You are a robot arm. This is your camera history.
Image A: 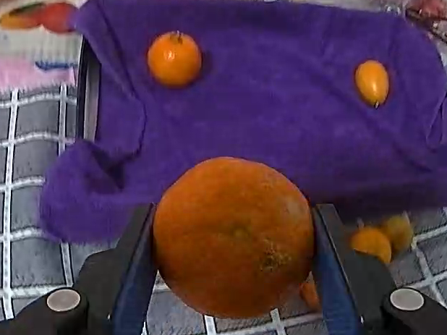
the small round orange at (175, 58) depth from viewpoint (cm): 34.3
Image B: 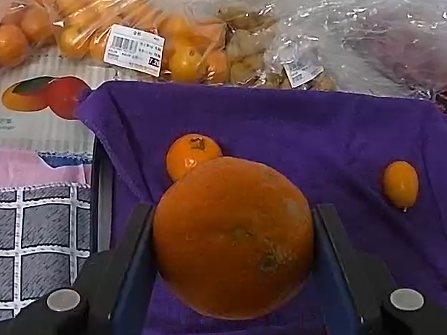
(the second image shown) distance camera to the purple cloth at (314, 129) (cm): 39.7
